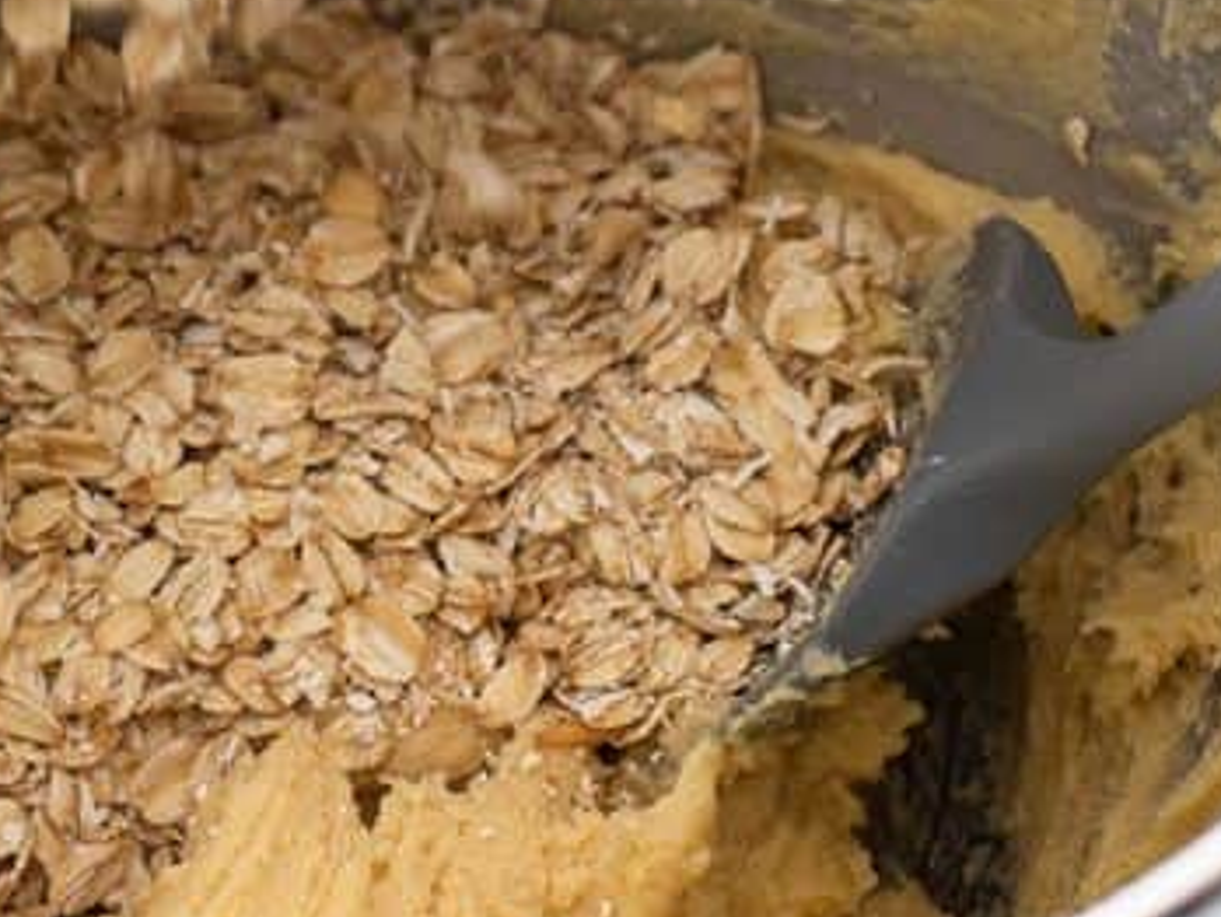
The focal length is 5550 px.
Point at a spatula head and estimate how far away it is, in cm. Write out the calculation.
Position in the image: (963, 463)
Opposite edges: (757, 715), (1058, 271)
Apparent size = sqrt((1058 - 757)^2 + (715 - 271)^2) = 536 px
Physical size: about 5.1 cm
Depth = focal length * physical size / apparent size = 5550 * 5.1 / 536 = 52.8 cm
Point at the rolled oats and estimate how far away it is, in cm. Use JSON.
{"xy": [218, 453], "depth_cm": 56.5}
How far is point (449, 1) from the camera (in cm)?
60.1
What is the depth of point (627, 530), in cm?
56.0
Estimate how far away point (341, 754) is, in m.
0.55
